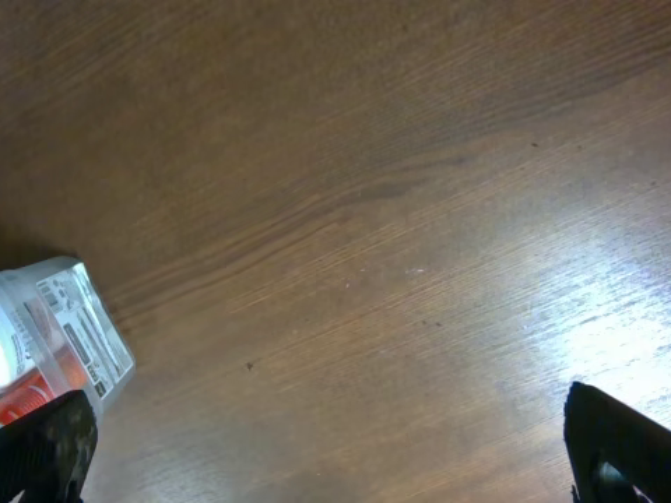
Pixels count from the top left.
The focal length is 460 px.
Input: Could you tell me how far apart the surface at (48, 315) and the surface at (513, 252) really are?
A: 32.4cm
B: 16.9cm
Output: A
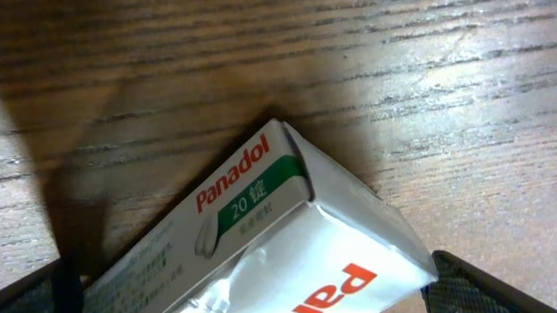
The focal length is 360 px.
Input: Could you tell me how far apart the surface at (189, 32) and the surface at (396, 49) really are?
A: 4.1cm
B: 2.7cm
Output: A
